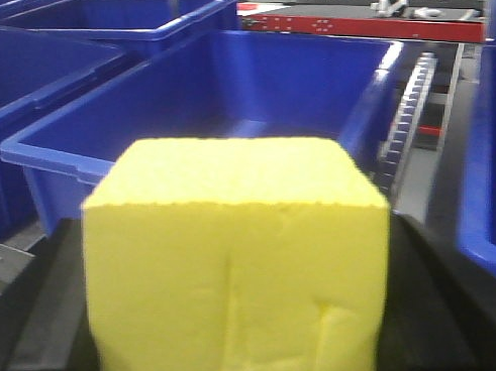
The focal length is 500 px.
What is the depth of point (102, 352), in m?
0.085
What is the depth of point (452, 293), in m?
0.084
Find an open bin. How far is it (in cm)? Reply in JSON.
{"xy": [255, 86], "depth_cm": 97.5}
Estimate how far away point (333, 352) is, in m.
0.085
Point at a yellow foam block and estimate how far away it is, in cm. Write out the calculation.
Pixel: (234, 233)
Edge pixels: (83, 255), (388, 255)
Span in the image = 388 - 83 = 305 px
Actual span ≈ 5.0 cm
Distance = focal length · actual span / span in the image = 500 · 5.0 / 305 = 8.2 cm
